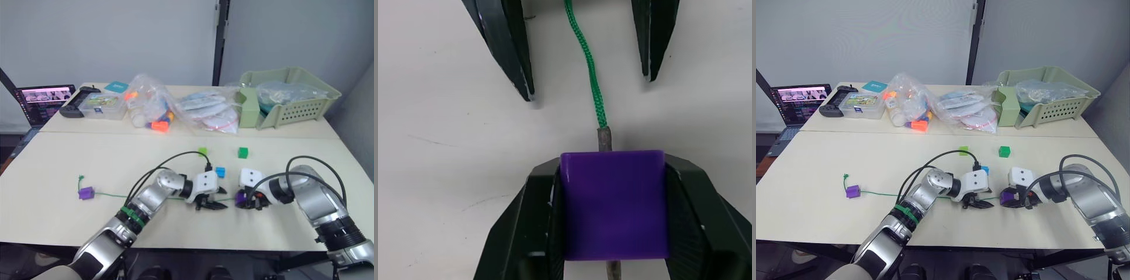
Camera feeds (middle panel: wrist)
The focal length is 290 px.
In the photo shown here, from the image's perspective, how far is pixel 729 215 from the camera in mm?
62

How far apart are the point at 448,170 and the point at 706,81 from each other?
10.1 cm

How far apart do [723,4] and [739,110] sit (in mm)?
43

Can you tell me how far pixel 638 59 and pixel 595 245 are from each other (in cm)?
7.0

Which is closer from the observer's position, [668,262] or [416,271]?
[668,262]

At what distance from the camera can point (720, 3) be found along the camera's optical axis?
110mm

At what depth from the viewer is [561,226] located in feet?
0.243

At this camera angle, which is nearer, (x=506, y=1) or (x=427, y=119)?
(x=506, y=1)

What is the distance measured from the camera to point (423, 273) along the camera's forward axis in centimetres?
10.3

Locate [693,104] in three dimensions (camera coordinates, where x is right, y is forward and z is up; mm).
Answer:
(47, 104, 13)

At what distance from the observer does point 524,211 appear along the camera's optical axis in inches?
2.63

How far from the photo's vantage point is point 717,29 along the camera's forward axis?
0.354ft

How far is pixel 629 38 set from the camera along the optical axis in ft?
0.360

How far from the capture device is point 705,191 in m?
0.067

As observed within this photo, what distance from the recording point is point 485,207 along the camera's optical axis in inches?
4.14

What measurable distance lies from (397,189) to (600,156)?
0.259 ft

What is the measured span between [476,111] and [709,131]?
86 mm

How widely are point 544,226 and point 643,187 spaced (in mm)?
29

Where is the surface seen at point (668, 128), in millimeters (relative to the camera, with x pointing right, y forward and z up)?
(37, 103, 4)

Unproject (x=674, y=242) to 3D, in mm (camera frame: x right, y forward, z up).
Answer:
(27, 71, -26)

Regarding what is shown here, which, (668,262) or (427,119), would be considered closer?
(668,262)
